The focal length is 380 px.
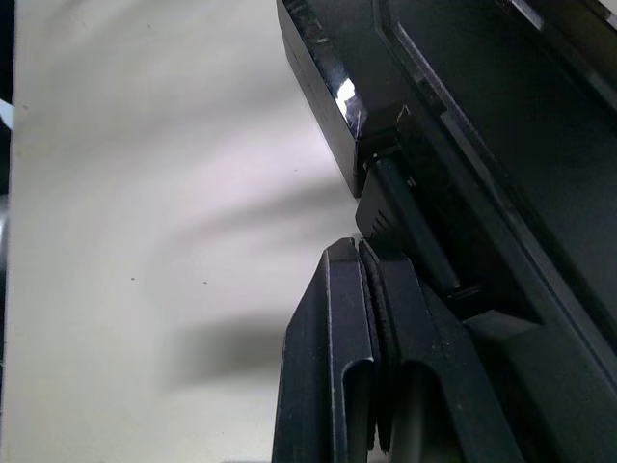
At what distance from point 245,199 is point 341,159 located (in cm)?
3.4

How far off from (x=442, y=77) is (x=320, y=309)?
0.192ft

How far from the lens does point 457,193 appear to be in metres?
0.076

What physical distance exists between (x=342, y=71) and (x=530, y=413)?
0.080 m

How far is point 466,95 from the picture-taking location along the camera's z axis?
8.3 cm

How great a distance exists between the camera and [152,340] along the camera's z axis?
0.107 metres

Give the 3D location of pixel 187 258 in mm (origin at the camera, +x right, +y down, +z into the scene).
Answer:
(-35, 8, 115)

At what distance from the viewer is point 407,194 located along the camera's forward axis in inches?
3.37

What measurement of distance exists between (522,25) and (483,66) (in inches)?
0.58

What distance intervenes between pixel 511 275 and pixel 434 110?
0.038 meters

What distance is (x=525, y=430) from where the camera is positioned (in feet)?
0.198

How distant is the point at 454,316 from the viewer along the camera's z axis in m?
0.067

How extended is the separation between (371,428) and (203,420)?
0.053 meters

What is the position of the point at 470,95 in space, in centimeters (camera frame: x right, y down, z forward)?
(3.7, -3.0, 8.3)

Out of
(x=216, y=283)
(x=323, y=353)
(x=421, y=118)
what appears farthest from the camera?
(x=216, y=283)

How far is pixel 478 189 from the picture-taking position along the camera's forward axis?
0.074 m

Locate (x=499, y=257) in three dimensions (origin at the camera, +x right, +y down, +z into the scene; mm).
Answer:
(36, 5, 70)

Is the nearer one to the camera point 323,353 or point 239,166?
point 323,353

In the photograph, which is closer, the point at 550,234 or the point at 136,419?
the point at 550,234

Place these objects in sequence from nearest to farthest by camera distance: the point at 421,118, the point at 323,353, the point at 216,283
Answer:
1. the point at 323,353
2. the point at 421,118
3. the point at 216,283

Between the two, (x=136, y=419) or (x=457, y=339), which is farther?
(x=136, y=419)

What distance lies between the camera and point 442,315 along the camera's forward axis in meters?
0.067

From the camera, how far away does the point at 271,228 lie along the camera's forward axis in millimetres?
115
